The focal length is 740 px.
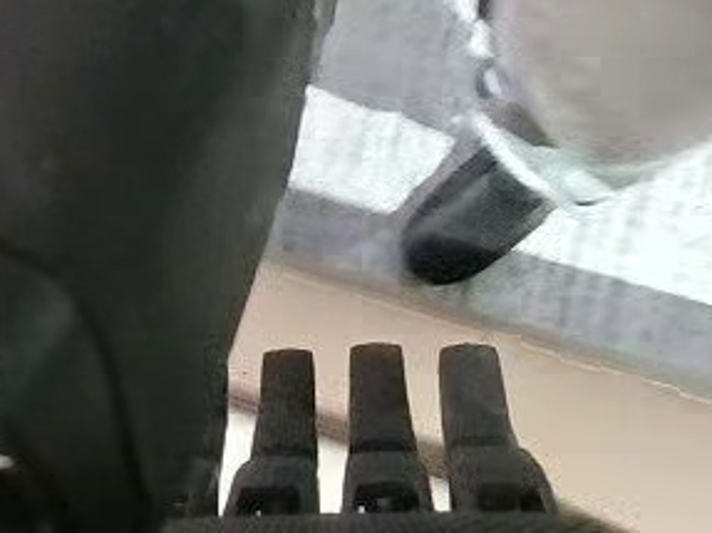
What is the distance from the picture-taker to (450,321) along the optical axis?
0.499 metres

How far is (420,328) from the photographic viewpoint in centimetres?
48.8

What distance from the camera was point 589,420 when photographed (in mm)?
463

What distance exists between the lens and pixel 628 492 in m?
0.435

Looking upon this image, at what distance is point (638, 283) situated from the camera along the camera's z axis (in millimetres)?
643

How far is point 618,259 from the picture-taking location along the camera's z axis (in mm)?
640

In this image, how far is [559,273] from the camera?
648mm
